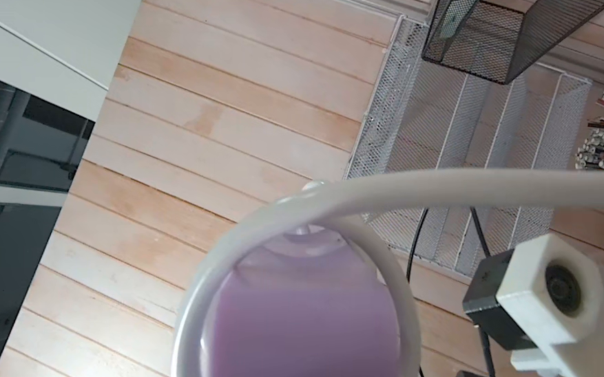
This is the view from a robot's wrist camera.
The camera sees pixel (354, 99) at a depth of 82.0 centimeters.
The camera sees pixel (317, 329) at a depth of 8.0 centimeters.
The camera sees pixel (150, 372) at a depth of 83.7 centimeters.
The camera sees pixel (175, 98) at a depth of 86.2 centimeters.
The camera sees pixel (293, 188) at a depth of 82.7 centimeters.
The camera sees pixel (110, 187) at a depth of 86.9 centimeters.
